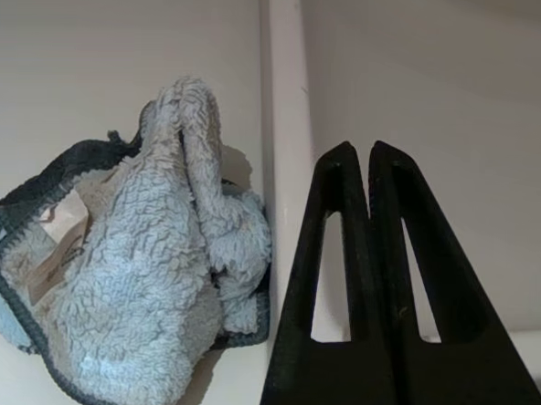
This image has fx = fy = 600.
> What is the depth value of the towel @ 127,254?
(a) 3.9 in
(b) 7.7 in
b
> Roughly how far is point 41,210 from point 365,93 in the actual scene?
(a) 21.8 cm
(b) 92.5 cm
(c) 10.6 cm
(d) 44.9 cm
a
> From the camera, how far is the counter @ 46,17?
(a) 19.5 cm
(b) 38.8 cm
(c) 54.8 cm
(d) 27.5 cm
b
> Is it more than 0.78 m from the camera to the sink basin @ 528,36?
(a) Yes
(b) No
b
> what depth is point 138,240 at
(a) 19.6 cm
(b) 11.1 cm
a
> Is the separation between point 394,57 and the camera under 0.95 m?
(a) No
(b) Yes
b
